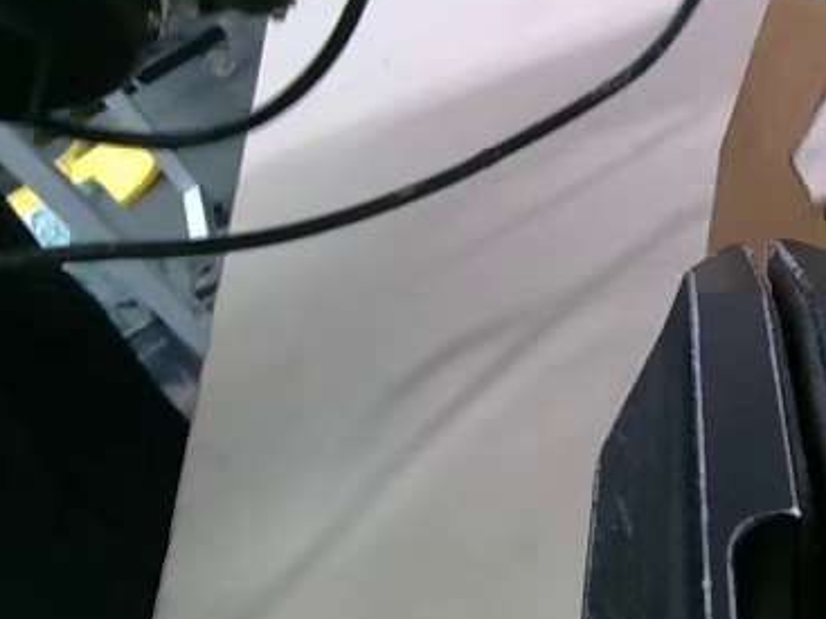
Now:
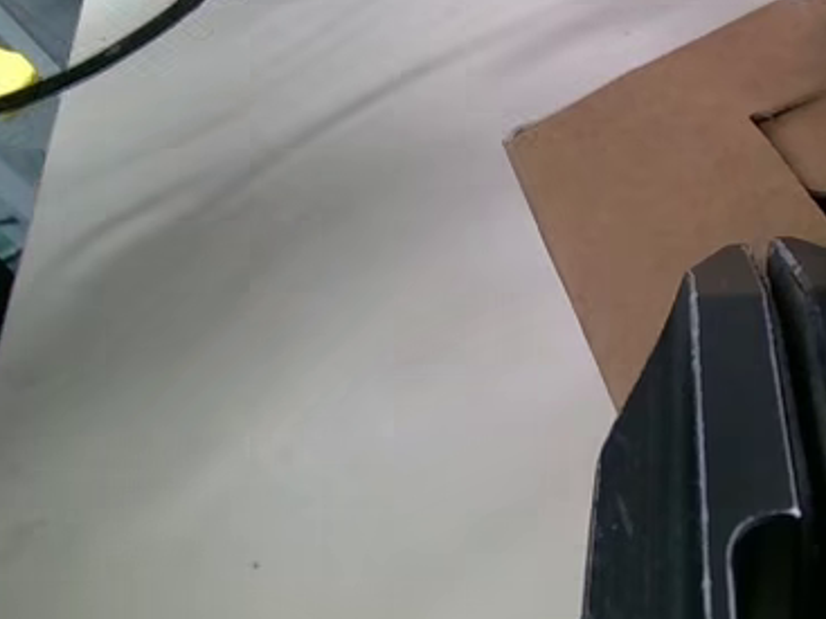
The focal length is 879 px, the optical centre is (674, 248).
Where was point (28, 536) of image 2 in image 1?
[228, 599]
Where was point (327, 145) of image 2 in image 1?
[484, 247]
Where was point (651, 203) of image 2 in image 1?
out of view
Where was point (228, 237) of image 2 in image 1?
[397, 330]
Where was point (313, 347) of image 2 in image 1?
[483, 434]
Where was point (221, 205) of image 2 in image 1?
[389, 301]
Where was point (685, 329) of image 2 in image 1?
on the gripper
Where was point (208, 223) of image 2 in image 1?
[377, 317]
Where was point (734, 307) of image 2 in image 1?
on the gripper
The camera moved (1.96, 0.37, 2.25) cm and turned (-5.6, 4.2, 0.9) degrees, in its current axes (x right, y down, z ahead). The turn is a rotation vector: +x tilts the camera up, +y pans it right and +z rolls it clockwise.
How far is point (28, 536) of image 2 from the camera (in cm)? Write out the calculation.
In image 1: (228, 599)
Lens distortion: too large to triangulate
Estimated depth ≈ 20.4 cm
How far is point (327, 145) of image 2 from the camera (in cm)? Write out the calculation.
In image 1: (484, 247)
Lens distortion: small
Corrected for the turn = (484, 247) rotated by (5.6, -4.2, -0.9) degrees = (414, 164)
Disparity in x = 414 − 327 = 87 px
Pixels from centre = 414 − 674 = -260 px
Depth = (focal length × move right − pixels from centre × move ahead) ÷ disparity = (879 × 1.96 − (-260) × 2.25) ÷ 87 = (1722.84 − (-585)) ÷ 87 = 2307.84 ÷ 87 = 26.5 cm
